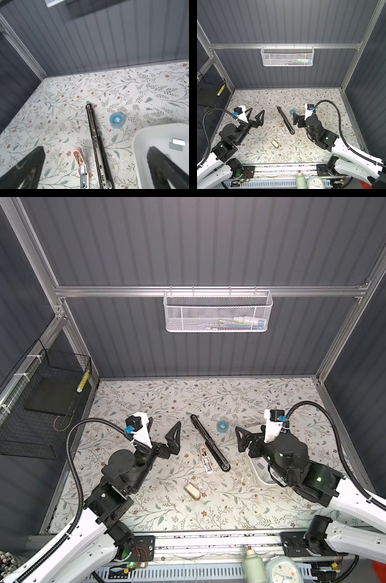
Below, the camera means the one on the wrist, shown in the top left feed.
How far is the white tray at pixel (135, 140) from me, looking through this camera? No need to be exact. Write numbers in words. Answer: Twenty-eight centimetres
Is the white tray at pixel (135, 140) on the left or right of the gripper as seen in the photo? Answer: Right
